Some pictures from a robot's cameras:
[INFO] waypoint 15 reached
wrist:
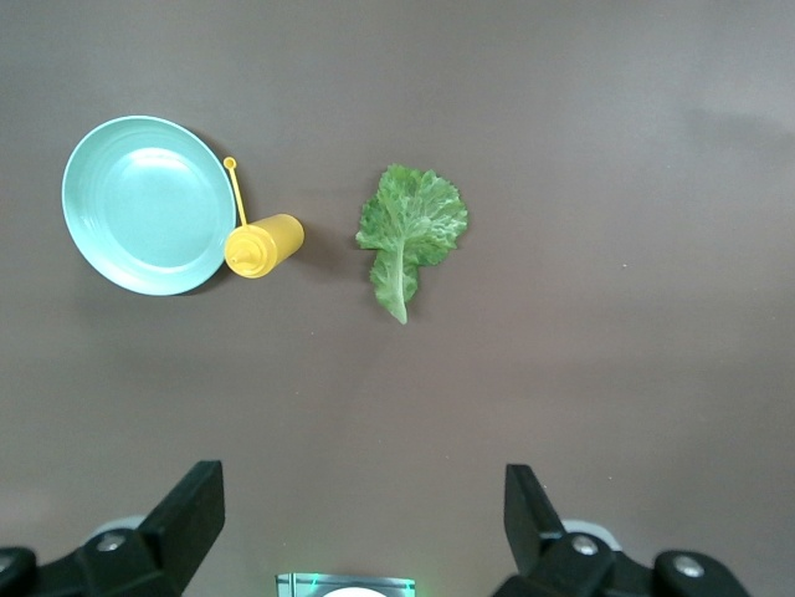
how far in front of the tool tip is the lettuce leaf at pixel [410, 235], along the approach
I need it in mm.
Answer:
~388 millimeters
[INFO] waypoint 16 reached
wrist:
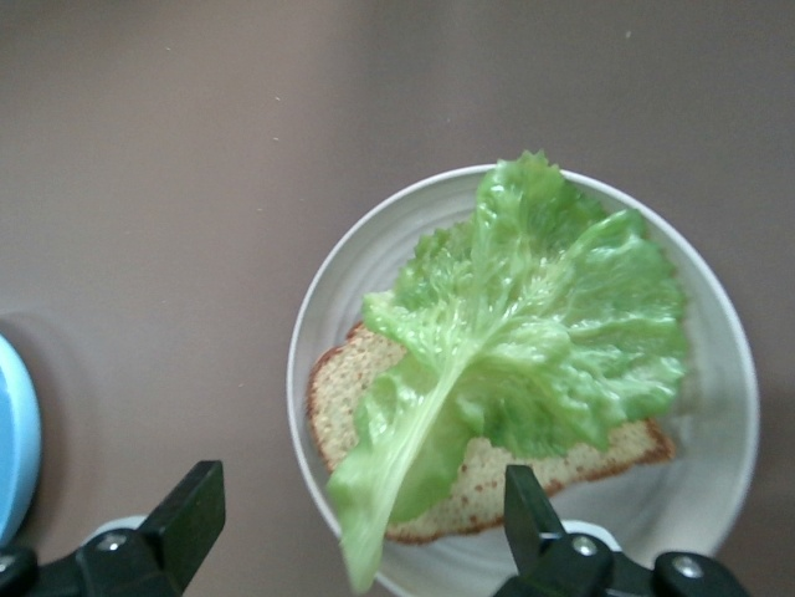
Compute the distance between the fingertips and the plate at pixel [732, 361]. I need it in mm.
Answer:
~139 millimeters
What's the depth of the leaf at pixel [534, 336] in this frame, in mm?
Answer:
~184 millimeters
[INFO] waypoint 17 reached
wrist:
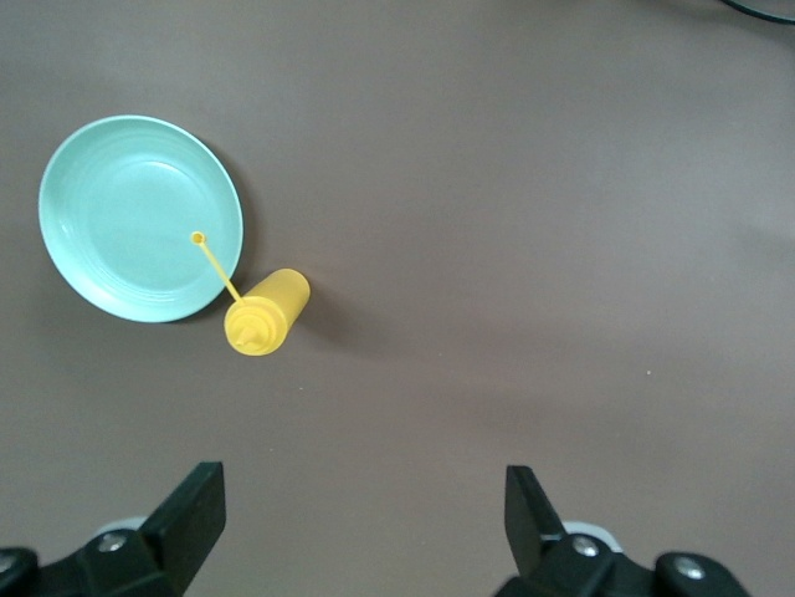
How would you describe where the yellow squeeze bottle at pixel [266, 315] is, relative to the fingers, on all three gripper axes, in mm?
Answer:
87 millimeters to the left; 26 millimeters up; 199 millimeters forward
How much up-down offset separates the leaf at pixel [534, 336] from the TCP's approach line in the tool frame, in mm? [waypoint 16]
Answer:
43 millimeters up
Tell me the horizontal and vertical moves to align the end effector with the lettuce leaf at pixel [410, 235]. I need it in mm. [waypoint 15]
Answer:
26 millimeters to the right; 88 millimeters up
